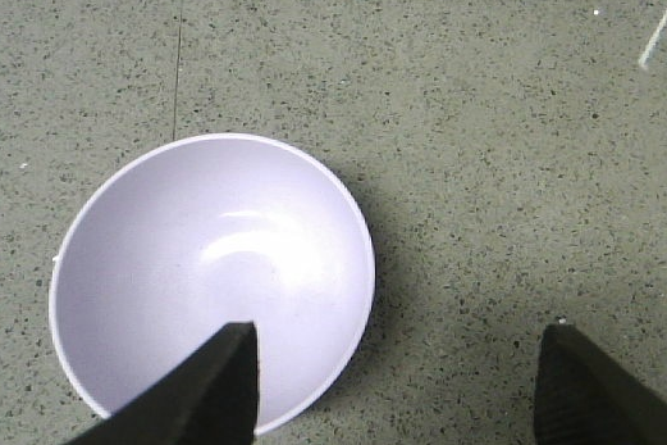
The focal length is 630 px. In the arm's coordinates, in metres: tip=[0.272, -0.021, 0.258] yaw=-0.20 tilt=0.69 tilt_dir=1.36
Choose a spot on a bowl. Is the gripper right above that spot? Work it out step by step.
Bowl: pixel (222, 228)
Going straight down, the gripper lands at: (388, 403)
Offset right in the picture ~ -0.084 m
Offset up in the picture ~ 0.080 m
Picture right, in the arm's axes = (cos(yaw), sin(yaw)) = (cos(-0.20), sin(-0.20)) = (0.980, -0.199)
Picture up, in the arm's axes = (-sin(yaw), cos(yaw)) = (0.199, 0.980)
Move = offset right * picture right + offset up * picture up = -0.084 * (0.980, -0.199) + 0.080 * (0.199, 0.980) = (-0.066, 0.095) m
New position = tip + move = (0.272, -0.021) + (-0.066, 0.095) = (0.206, 0.074) m
Length of the move = sqrt((-0.066)**2 + 0.095**2) = 0.116 m
Lined up (within 0.02 m)? 0.116 >= 0.02, so no
